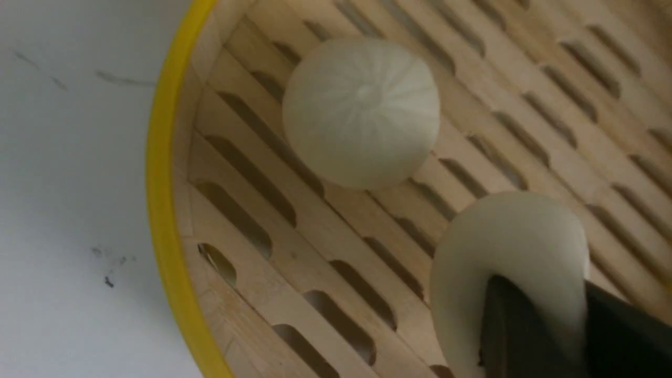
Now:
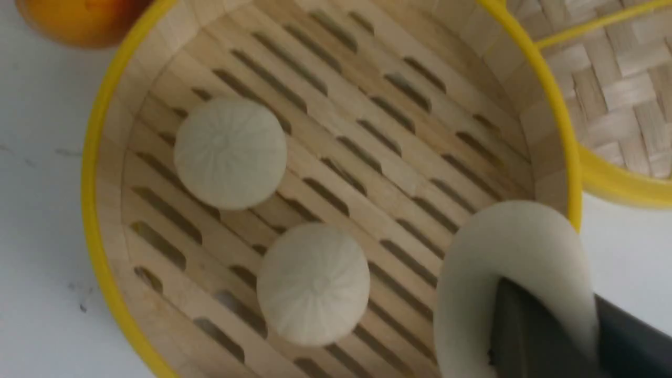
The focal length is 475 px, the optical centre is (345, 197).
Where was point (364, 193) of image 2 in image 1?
[523, 189]
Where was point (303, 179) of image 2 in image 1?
[441, 160]
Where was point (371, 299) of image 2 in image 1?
hidden
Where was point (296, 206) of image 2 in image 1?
[428, 193]
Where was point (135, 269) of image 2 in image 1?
[199, 246]
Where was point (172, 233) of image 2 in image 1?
[257, 207]
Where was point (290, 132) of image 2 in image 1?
hidden
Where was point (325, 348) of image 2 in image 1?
out of view
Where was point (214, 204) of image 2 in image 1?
[336, 176]
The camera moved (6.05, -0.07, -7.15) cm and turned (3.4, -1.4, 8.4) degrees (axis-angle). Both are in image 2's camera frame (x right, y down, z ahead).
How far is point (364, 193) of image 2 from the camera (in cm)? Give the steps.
Same point in image 1: (523, 189)
Lens distortion: small
With the camera's turn undone = (523, 189) rotated by (-3.4, 1.4, -8.4) degrees = (535, 190)
Parallax in x = 535 - 364 = 171 px
Pixels from centre = 535 - 345 = 190 px
Depth = (focal length * move right - pixels from centre * move ahead) / parallax = (475 * 6.05 - 190 * (-7.15)) / 171 = (2873.75 - (-1358.5)) / 171 = 4232.25 / 171 = 24.8 cm
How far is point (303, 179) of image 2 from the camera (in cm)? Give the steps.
Same point in image 1: (441, 160)
Lens distortion: small
With the camera's turn undone = (441, 160) rotated by (-3.4, 1.4, -8.4) degrees = (448, 174)
Parallax in x = 448 - 303 = 145 px
Pixels from centre = 448 - 345 = 103 px
Depth = (focal length * move right - pixels from centre * move ahead) / parallax = (475 * 6.05 - 103 * (-7.15)) / 145 = (2873.75 - (-736.45)) / 145 = 3610.2 / 145 = 24.9 cm
